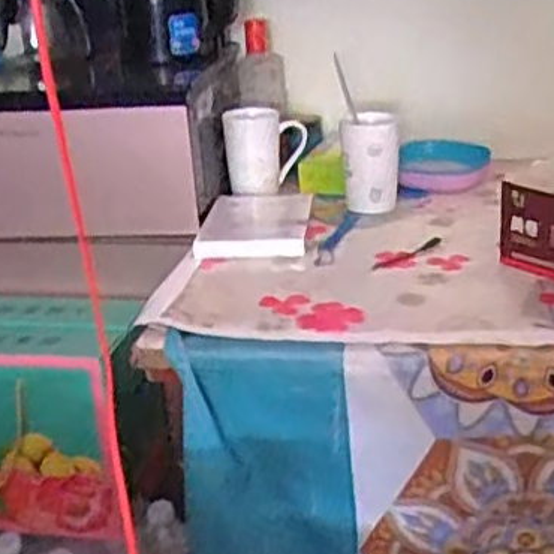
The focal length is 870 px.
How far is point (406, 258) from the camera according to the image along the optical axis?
96.8cm

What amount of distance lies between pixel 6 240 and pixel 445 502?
611mm

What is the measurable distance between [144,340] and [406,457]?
265 mm

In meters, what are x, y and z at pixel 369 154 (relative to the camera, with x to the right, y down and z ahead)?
(0.110, -0.146, 1.033)

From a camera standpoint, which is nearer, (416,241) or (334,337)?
(334,337)

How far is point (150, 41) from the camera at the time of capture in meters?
1.102

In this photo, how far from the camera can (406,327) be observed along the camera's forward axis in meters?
0.819

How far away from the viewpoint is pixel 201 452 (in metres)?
0.856

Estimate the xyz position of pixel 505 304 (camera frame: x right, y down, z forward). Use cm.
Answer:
(22.0, 2.6, 83.7)

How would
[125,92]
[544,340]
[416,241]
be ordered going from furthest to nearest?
1. [125,92]
2. [416,241]
3. [544,340]

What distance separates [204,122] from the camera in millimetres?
1134

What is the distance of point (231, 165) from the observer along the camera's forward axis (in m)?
1.200

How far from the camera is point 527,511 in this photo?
821 millimetres

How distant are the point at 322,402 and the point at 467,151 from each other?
52.5cm

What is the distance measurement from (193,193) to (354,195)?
19.9 cm

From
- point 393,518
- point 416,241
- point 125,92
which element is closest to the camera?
point 393,518

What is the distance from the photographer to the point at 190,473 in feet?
2.843

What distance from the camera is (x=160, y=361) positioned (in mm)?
815

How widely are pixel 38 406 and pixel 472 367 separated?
0.496 metres

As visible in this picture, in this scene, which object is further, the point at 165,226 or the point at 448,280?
the point at 165,226

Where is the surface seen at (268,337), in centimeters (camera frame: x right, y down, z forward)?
(-0.7, 5.5, 81.3)

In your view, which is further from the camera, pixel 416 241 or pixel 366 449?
pixel 416 241
